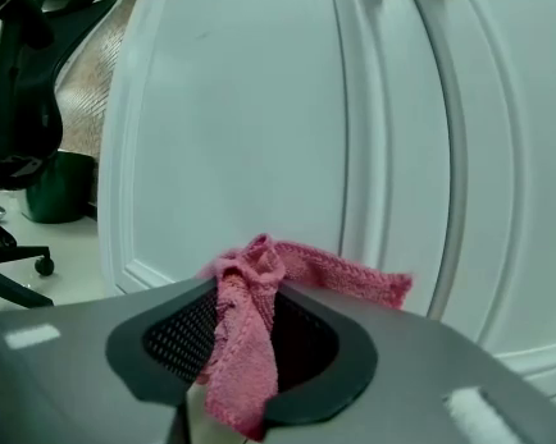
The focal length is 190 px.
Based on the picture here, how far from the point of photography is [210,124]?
11.6cm

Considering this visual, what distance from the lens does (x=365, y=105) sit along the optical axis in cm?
8.2

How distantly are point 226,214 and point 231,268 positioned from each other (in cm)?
3.7

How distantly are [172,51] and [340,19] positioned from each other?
0.499ft

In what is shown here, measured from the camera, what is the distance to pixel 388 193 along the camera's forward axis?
8.6 cm

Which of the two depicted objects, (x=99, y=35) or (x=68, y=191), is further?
(x=99, y=35)

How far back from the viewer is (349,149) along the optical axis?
9.0 cm

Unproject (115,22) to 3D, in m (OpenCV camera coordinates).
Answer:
(-1.655, -2.056, 0.898)

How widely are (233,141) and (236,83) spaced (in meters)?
0.041

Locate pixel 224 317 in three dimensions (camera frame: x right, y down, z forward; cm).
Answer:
(-2.7, 5.3, 10.1)

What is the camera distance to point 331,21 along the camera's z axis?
77 mm

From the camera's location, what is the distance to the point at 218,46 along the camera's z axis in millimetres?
104

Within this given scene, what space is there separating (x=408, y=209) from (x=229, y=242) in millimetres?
100

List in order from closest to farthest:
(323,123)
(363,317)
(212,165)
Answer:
1. (363,317)
2. (323,123)
3. (212,165)

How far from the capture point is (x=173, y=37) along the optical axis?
11.8 centimetres

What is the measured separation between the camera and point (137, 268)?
0.171 metres

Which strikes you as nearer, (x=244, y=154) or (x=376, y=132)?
(x=376, y=132)

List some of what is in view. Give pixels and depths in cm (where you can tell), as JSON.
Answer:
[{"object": "door panel", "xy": [244, 104], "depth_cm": 10.5}, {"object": "cloth", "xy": [249, 334]}]
